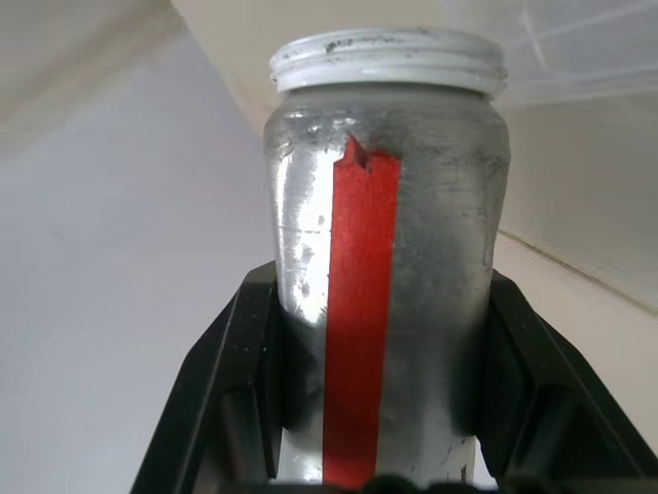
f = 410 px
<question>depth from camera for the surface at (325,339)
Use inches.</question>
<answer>Around 2.6 inches.</answer>
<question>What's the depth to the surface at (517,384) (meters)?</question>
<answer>Its depth is about 0.062 meters.</answer>
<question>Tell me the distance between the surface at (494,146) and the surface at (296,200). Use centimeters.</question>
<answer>Somewhere around 3.2 centimeters.</answer>
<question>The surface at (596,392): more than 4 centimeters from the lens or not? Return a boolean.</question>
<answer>true</answer>
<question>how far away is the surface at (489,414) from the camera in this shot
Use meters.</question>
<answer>About 0.071 meters.</answer>
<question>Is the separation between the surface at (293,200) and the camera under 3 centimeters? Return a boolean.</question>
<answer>false</answer>
